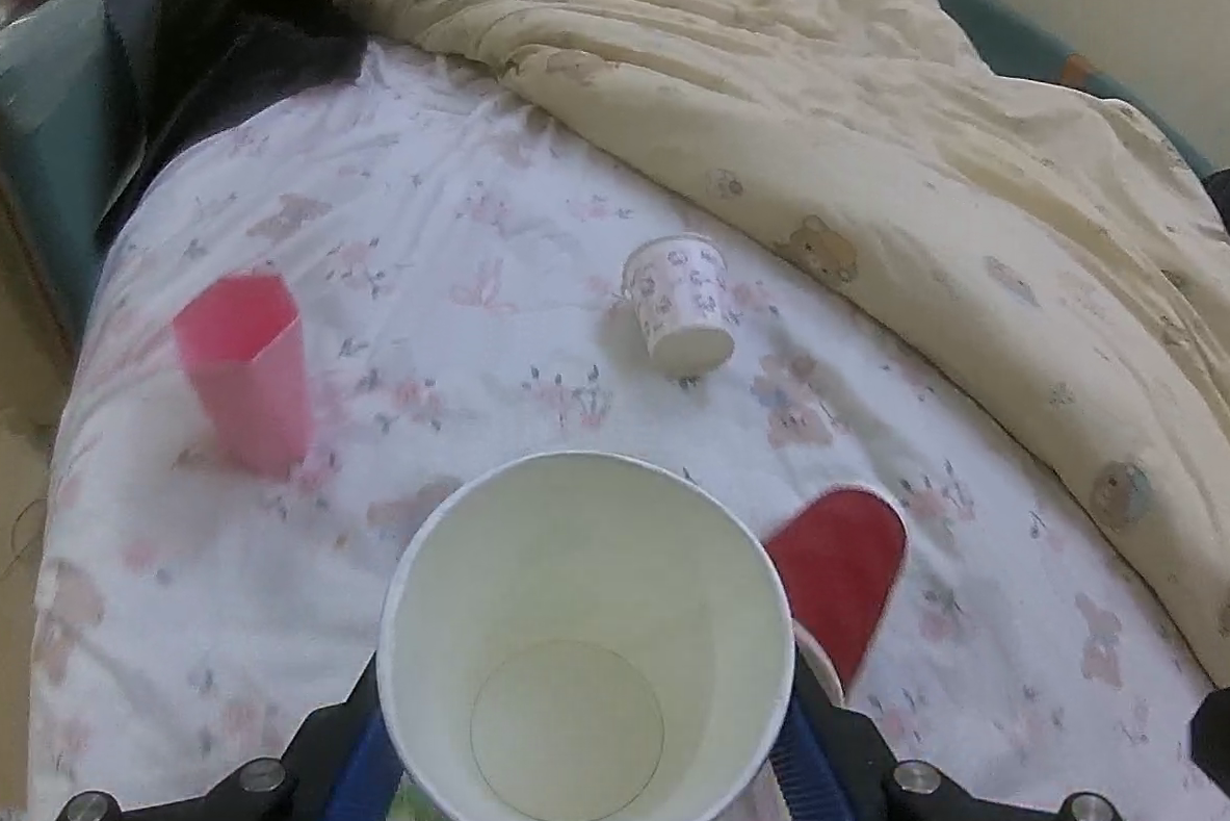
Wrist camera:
For the pink cup near (x=246, y=371) to get to the small patterned cup near (x=680, y=314), it must be dragged across the image to the right.
In terms of distance from the viewer, the small patterned cup near (x=680, y=314) is, compared with the pink cup near (x=246, y=371), farther.
